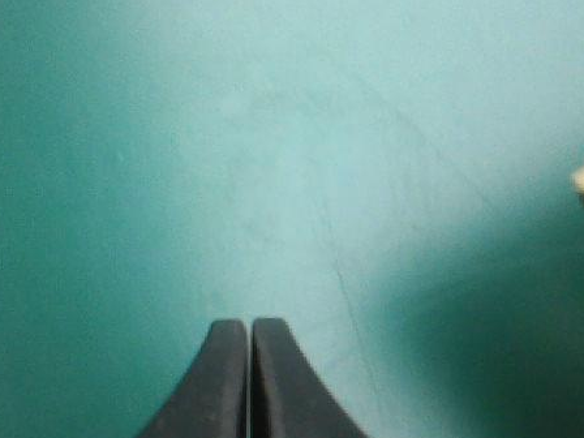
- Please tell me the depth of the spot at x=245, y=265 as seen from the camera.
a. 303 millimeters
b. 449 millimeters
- a
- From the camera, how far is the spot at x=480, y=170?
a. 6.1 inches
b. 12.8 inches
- b
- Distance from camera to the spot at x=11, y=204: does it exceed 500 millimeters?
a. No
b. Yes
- a
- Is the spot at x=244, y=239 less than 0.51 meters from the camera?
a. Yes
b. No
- a
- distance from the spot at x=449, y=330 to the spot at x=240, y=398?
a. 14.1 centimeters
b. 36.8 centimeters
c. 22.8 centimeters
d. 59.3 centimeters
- c
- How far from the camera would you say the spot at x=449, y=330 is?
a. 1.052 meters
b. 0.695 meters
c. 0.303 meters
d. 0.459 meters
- c
